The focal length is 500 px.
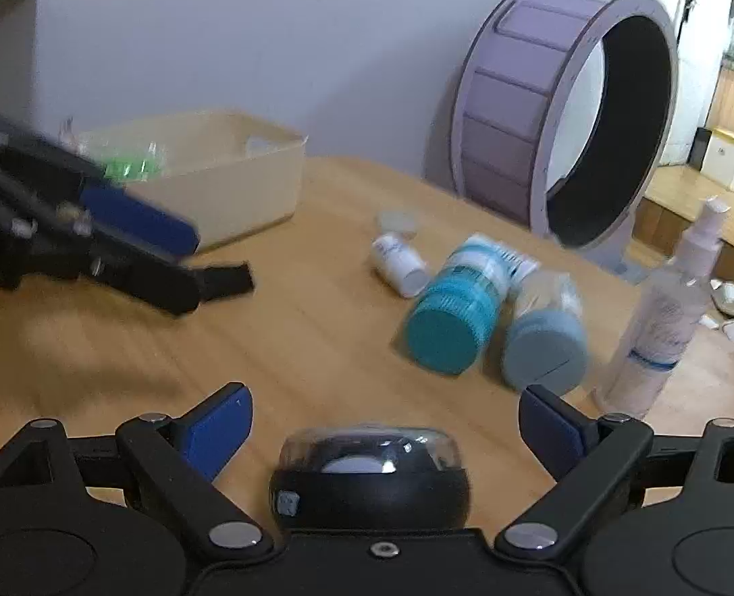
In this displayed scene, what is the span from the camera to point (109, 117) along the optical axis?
0.825 m

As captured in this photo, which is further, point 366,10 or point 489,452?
point 366,10

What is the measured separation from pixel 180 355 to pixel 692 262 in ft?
0.923

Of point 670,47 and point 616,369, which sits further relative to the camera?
point 670,47

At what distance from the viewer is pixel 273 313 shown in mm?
319

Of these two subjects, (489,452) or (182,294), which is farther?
(489,452)

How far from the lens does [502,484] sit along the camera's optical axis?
8.86 inches

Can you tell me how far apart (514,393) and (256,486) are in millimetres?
156

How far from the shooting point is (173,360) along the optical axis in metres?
0.268

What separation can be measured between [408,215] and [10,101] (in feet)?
2.501

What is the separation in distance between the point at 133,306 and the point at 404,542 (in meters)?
0.290

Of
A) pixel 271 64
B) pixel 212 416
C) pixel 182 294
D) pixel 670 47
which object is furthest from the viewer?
pixel 670 47

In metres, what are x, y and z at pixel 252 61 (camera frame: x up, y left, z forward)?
(0.481, 0.239, 0.936)

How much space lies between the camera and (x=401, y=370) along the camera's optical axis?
0.948 feet

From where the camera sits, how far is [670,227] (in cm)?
180.6

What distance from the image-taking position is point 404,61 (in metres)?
1.153

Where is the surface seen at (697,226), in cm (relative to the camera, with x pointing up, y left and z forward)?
(3.5, -16.9, 21.6)

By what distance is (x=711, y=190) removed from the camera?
2.235 meters

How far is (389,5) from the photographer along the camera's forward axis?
1.034 m

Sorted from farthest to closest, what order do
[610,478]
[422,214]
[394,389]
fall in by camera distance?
[422,214] → [394,389] → [610,478]

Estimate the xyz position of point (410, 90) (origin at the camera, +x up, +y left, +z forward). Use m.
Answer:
(0.531, -0.111, 1.217)

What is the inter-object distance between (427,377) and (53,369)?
8.45 inches

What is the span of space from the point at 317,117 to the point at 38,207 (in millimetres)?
1045
